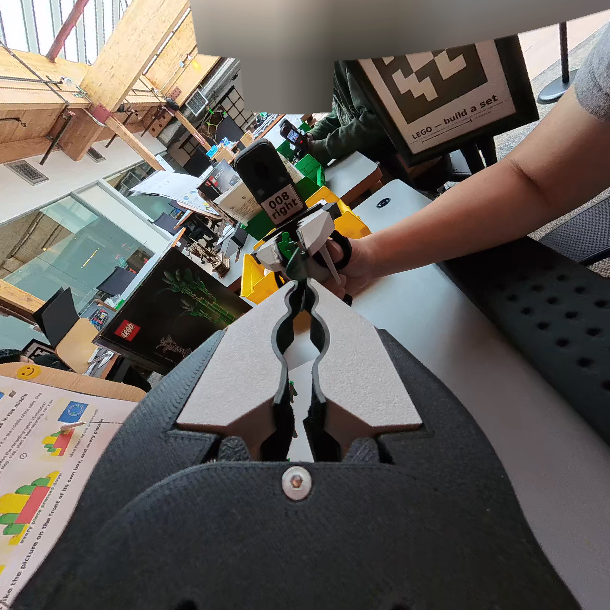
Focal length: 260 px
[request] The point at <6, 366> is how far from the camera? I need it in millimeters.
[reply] 378 millimeters
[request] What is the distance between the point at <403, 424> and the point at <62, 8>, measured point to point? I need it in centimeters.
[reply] 783 centimeters
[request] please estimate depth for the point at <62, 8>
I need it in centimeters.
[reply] 435 centimeters
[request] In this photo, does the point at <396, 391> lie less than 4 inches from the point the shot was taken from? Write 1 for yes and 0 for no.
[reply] 1
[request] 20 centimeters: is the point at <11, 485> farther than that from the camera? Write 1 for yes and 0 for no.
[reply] 1
